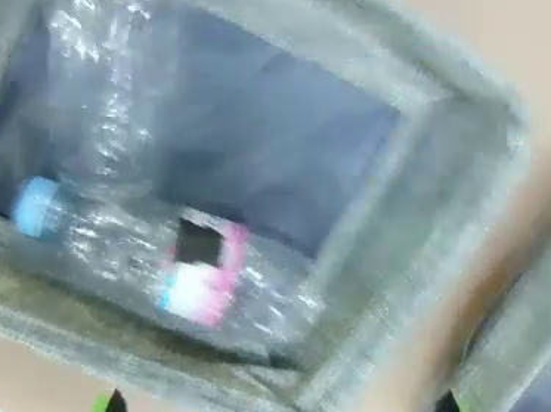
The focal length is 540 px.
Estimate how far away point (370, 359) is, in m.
0.276
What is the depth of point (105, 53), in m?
0.268
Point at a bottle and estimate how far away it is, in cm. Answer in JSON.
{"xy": [189, 263], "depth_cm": 26.6}
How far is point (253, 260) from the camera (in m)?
0.275
